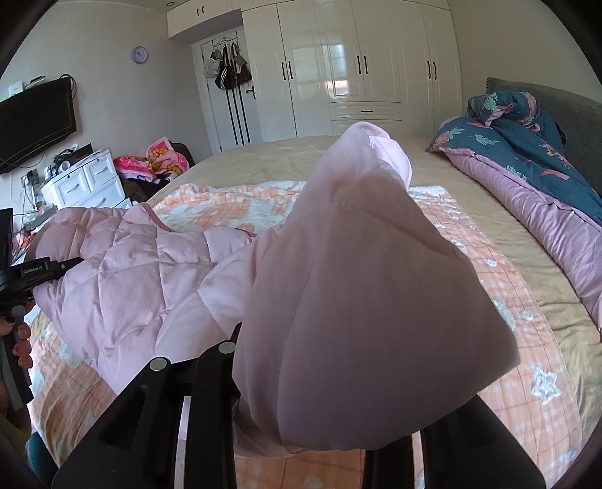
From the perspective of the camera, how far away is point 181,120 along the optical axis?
2280 millimetres

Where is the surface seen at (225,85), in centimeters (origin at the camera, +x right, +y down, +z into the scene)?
(-97.5, -213.1, 237.6)

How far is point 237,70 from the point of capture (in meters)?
2.237

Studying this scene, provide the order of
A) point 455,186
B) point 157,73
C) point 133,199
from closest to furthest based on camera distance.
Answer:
point 455,186, point 133,199, point 157,73

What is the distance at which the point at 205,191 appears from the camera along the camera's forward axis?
710 millimetres

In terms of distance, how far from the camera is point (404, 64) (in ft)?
5.412

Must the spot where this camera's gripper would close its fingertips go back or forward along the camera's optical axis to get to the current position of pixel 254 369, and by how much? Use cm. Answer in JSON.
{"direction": "back", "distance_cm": 6.1}

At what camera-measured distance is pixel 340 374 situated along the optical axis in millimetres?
62

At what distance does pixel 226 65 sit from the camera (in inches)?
86.82

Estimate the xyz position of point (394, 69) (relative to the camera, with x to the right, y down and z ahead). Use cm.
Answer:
(98.6, -183.9, 170.6)

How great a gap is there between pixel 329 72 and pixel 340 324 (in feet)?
8.432

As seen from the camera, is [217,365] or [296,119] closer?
[217,365]

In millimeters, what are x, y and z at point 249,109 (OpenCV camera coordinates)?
(-663, -1825, 2616)

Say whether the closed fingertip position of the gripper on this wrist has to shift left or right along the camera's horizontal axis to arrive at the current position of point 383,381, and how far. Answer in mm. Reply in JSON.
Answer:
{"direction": "right", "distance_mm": 23}

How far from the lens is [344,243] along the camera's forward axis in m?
0.093

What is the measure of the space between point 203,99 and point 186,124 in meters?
0.596

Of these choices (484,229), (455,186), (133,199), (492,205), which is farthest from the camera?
(133,199)

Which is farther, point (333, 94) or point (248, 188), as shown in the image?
point (333, 94)

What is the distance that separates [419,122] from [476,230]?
2262 mm

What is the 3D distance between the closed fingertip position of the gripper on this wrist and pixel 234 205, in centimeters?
54.9

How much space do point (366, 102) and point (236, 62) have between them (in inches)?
68.51

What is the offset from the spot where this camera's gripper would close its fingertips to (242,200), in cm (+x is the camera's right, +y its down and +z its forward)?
(-16.4, -16.9, 50.4)

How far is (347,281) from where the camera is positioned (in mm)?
82

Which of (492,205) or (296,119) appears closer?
(492,205)

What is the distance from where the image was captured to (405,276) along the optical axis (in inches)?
2.88

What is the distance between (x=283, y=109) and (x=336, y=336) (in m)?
2.600

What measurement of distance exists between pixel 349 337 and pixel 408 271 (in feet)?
0.100
